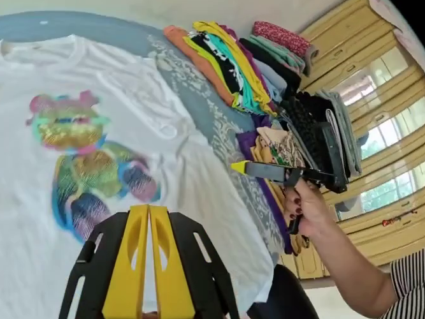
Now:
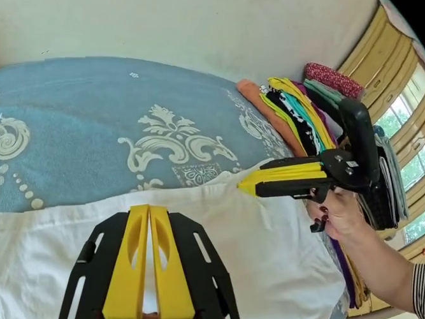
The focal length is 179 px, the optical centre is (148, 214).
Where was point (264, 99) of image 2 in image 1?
[188, 42]
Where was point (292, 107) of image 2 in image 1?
[215, 47]
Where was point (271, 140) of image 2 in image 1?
[186, 74]
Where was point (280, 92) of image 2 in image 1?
[204, 34]
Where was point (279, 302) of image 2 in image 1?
[142, 201]
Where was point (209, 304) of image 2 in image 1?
on the gripper
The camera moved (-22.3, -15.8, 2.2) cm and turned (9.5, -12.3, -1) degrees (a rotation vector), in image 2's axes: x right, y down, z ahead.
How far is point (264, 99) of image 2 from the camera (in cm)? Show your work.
Match in image 1: (188, 42)
Lens distortion: too large to triangulate
Depth ~ 66.4 cm
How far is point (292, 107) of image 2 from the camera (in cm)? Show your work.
Match in image 1: (215, 47)
Lens distortion: too large to triangulate
Depth ~ 57.4 cm
